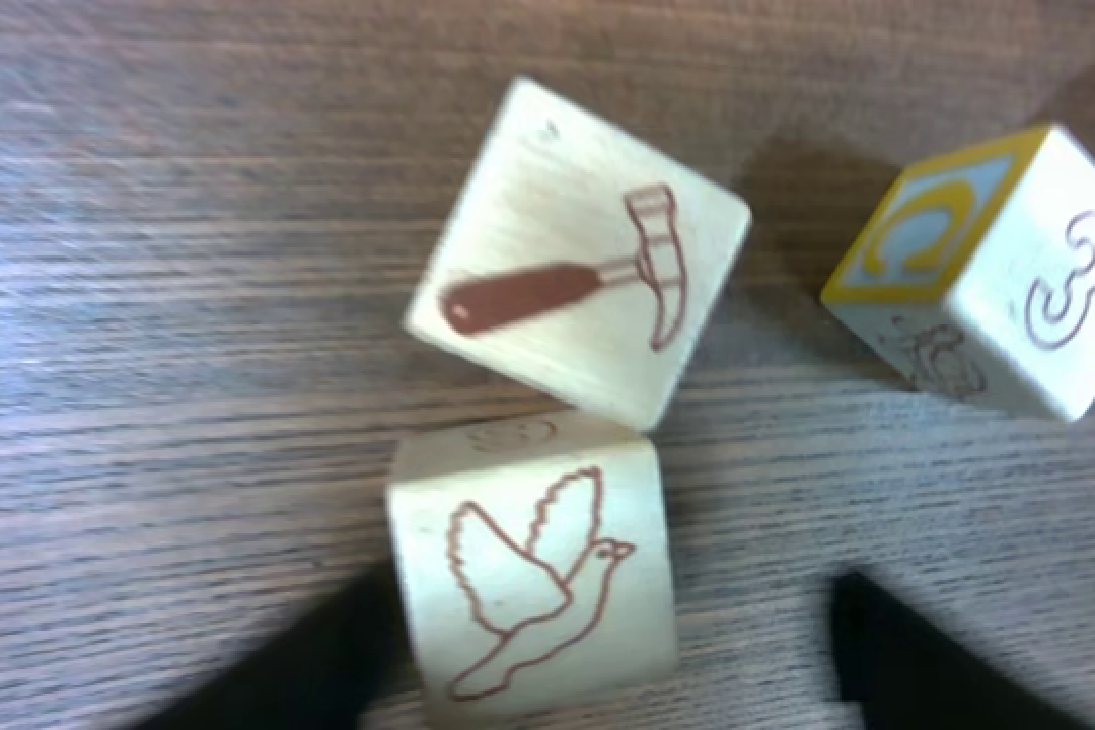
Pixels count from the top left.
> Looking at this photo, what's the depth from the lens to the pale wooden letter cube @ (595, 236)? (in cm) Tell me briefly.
Roughly 7.4 cm.
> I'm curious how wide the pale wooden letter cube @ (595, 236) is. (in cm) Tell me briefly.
3.1 cm wide.
